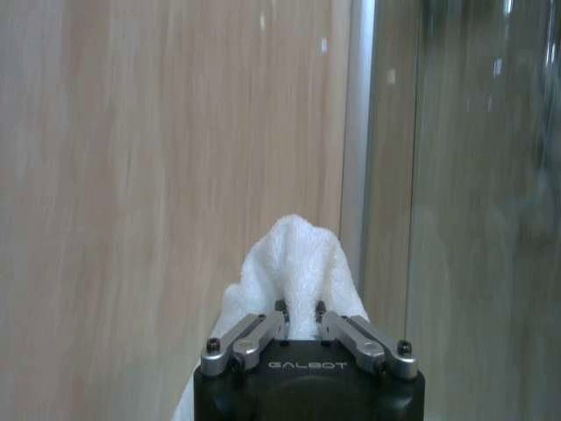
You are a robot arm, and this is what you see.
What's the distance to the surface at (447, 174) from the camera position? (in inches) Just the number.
15.7
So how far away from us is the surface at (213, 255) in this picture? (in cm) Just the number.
21.3
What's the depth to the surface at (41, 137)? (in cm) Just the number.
12.5
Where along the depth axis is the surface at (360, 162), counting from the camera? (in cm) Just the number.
43.9
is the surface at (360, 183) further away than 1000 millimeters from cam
no
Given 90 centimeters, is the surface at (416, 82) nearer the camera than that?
yes
